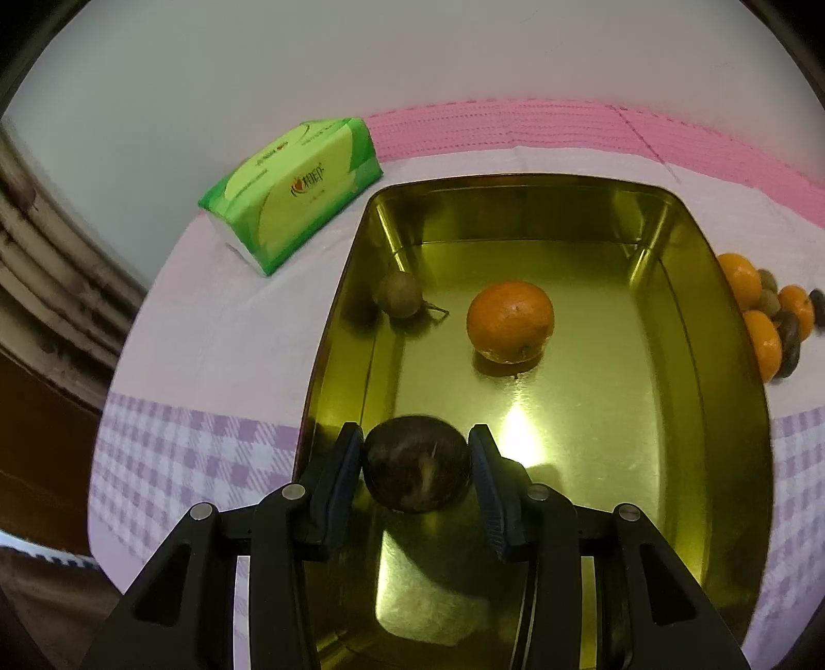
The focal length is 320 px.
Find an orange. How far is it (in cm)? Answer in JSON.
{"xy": [511, 319], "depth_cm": 11.9}
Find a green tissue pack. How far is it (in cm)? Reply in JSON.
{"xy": [284, 191], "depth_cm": 18.8}
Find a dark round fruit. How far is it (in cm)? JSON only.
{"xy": [416, 459], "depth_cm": 9.9}
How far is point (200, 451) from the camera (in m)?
0.161
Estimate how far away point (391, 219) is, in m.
0.167
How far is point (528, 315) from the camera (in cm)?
11.8
